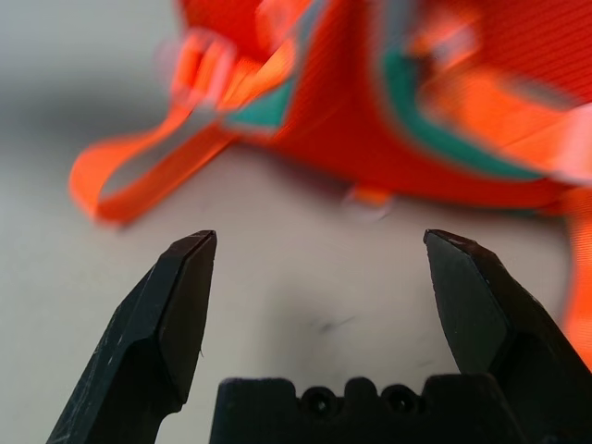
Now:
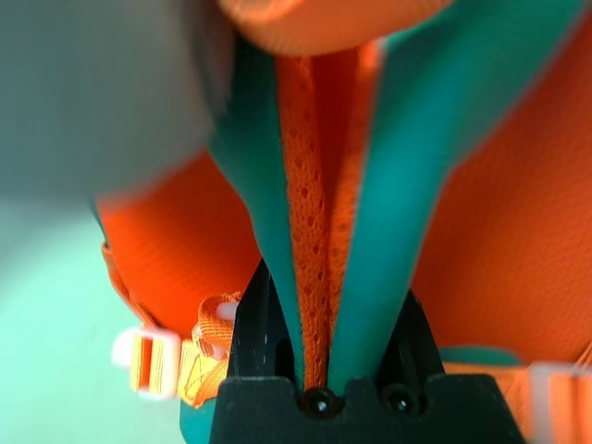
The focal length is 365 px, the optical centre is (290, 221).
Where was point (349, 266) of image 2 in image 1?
moved
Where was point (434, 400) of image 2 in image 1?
on the gripper
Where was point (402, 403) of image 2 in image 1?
on the gripper
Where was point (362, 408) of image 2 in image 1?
on the gripper
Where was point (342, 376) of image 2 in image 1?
moved
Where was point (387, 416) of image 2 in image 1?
on the gripper
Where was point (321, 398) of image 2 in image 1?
on the gripper
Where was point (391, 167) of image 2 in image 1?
out of view
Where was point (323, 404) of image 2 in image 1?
on the gripper
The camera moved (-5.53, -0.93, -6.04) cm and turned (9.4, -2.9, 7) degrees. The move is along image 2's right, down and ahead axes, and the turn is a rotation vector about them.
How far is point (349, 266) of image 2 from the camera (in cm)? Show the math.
In image 1: it moved, so can't triangulate
Depth ≈ 7.1 cm
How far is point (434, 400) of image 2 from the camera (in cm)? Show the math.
In image 1: it moves with the camera, so can't triangulate
Depth ≈ 6.2 cm
